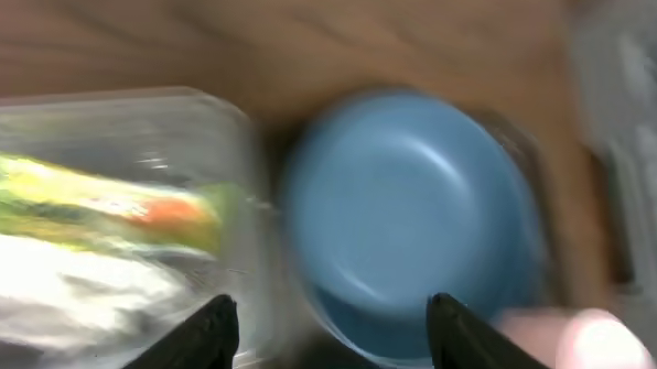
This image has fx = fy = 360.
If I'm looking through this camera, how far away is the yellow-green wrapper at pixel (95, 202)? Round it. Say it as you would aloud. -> Twenty-two centimetres
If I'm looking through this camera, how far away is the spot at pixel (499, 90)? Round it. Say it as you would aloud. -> Thirty-eight centimetres
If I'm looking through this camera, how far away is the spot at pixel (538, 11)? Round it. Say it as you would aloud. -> Forty-one centimetres
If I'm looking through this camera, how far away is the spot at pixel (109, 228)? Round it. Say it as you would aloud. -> Twenty-two centimetres
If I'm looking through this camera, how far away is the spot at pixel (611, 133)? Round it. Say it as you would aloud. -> Thirty-seven centimetres
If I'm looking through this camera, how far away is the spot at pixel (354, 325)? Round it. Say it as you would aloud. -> Twenty-six centimetres
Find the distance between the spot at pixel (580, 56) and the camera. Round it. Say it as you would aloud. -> Forty centimetres
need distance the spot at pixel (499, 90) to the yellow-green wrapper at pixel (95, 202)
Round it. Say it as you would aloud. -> Thirty-eight centimetres
